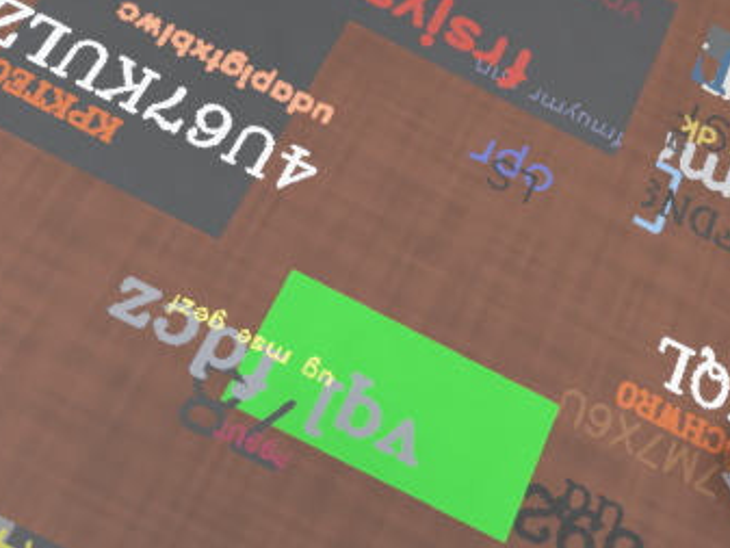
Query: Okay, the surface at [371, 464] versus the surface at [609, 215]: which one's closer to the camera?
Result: The surface at [371, 464] is the nearer one.
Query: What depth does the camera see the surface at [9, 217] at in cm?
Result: I'd say 23.6 centimetres.
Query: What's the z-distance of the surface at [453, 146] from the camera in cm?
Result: It's roughly 26.9 centimetres from the lens.
